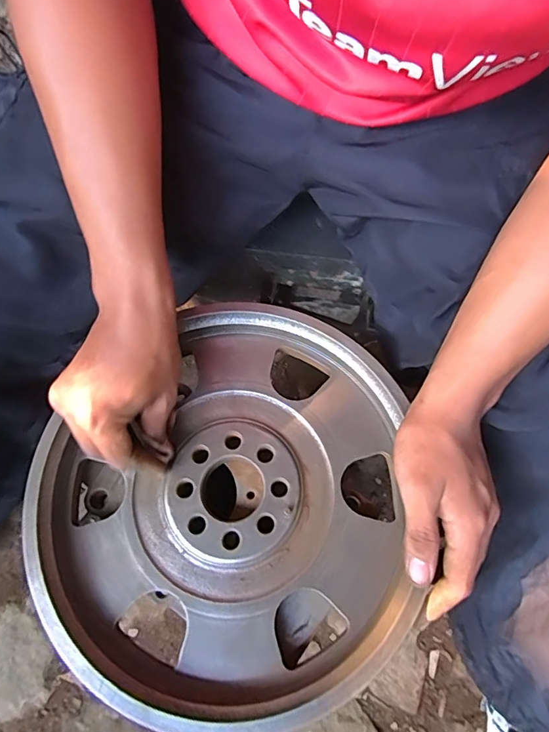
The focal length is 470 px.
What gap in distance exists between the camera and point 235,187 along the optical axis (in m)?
0.407

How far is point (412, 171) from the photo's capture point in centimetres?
36.2

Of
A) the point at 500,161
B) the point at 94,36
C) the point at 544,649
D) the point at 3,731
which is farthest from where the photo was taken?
the point at 3,731

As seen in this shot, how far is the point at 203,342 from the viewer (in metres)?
0.429

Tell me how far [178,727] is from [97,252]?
1.031ft

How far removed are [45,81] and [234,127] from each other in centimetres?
14.4

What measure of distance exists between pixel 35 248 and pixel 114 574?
0.870 feet

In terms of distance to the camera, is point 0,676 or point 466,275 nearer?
point 466,275

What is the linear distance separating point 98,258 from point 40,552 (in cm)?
21.9

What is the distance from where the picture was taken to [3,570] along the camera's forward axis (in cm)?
63.1

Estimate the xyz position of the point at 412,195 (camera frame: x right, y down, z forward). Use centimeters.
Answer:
(10.8, -13.5, 36.6)

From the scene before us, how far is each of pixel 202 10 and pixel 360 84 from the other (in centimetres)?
14.1

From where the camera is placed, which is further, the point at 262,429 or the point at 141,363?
the point at 262,429

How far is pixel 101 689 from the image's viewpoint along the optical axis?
321 millimetres

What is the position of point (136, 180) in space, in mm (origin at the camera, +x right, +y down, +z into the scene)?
(-92, -125, 308)

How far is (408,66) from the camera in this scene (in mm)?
251

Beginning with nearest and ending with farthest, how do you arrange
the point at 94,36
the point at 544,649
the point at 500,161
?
1. the point at 94,36
2. the point at 500,161
3. the point at 544,649

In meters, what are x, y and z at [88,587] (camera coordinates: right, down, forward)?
(-0.141, 0.167, 0.363)

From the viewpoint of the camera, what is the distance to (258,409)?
1.356 ft

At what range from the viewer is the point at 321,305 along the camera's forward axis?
65.5cm

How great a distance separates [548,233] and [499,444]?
167mm

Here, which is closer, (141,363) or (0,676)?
(141,363)

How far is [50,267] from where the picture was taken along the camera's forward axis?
390 mm
